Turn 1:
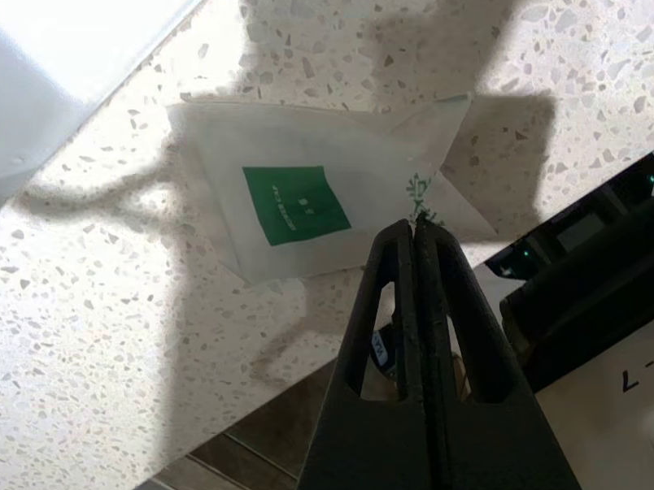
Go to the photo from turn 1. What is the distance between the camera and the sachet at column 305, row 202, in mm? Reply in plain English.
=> The depth is 159 mm.
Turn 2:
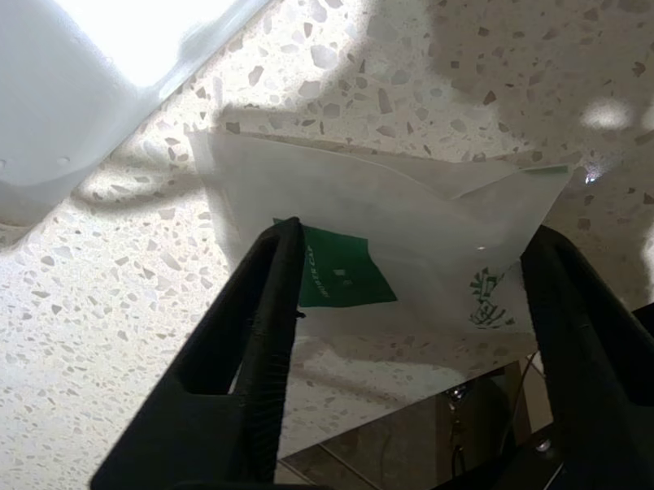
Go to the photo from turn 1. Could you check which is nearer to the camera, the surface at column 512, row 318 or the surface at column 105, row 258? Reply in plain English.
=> The nearer one is the surface at column 105, row 258.
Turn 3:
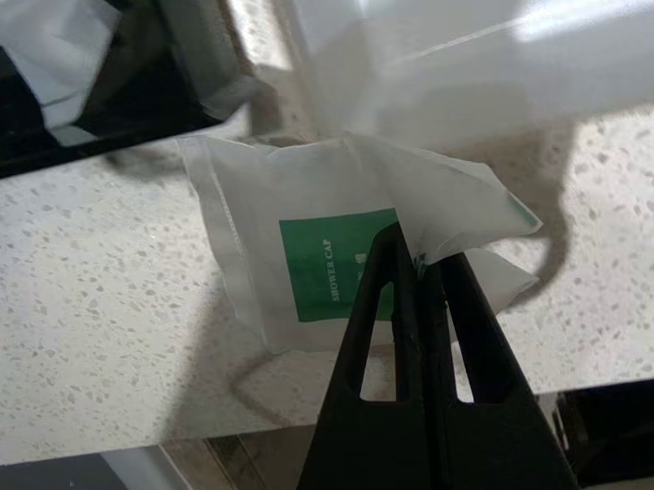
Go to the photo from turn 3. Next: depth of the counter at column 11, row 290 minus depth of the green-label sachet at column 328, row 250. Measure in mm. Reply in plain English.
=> Looks like 119 mm.
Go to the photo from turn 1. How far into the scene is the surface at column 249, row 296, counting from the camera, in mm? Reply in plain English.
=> It's roughly 208 mm from the lens.
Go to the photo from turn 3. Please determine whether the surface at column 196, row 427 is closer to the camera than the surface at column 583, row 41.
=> no
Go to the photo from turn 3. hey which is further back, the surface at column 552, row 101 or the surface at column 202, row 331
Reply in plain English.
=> It would be the surface at column 202, row 331.
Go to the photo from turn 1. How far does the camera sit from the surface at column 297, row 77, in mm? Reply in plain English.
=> Roughly 164 mm from the viewpoint.
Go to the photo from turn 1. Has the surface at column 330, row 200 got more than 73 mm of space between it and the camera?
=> yes
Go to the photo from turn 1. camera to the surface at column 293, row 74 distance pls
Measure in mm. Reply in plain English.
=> The camera is 163 mm from the surface at column 293, row 74.
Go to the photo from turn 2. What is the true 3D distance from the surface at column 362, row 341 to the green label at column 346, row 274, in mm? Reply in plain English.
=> Just about 38 mm.
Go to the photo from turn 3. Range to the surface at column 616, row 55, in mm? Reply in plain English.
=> The camera is 175 mm from the surface at column 616, row 55.
